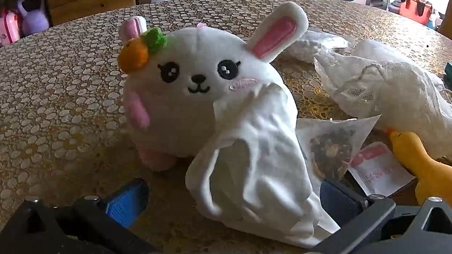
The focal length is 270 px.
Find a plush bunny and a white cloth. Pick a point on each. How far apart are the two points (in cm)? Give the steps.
Plush bunny: at (178, 72), depth ≈ 14.4 cm
White cloth: at (248, 179), depth ≈ 13.0 cm
Gap in the image plane ≈ 6.6 cm
Depth gap = 14.4 − 13.0 = 1.4 cm
Total distance = √(gap in the image plane² + depth gap²) = √(6.6² + 1.4²) = 6.7 cm
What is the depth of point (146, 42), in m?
0.150
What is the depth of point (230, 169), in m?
0.127
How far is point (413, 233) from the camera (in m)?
0.061
